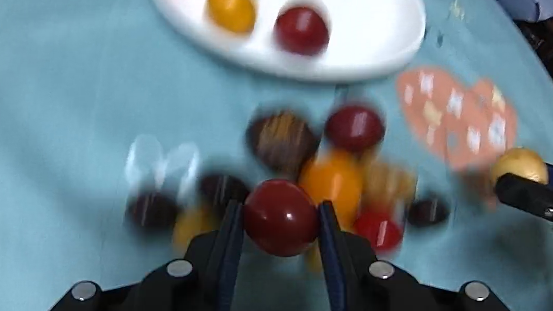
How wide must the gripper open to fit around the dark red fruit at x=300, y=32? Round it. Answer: 4 cm.
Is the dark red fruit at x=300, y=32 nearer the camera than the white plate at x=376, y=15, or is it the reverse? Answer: The dark red fruit.
